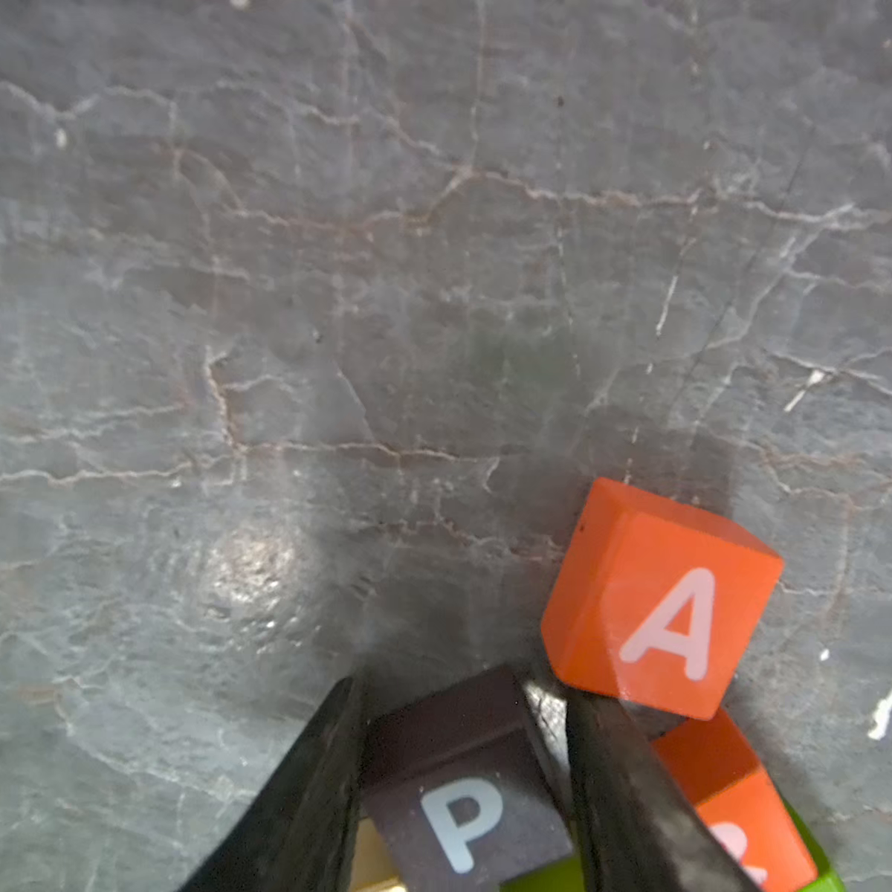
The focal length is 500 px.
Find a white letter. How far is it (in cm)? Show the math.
Location: (472, 788)
Endpoints: (436, 837), (503, 804)
Apparent size = √((503 - 436)² + (837 - 804)²) = 75 px
Physical size ≈ 1.2 cm
Depth = focal length · physical size / apparent size = 500 · 1.2 / 75 = 8.0 cm
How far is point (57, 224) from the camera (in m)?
0.074
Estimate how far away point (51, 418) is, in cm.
7.9
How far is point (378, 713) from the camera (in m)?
0.096
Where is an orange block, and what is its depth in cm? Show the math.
Location: (665, 583)
Endpoints: (561, 570), (749, 639)
Apparent size = √((749 - 561)² + (639 - 570)²) = 200 px
Physical size ≈ 3.1 cm
Depth = focal length · physical size / apparent size = 500 · 3.1 / 200 = 7.8 cm
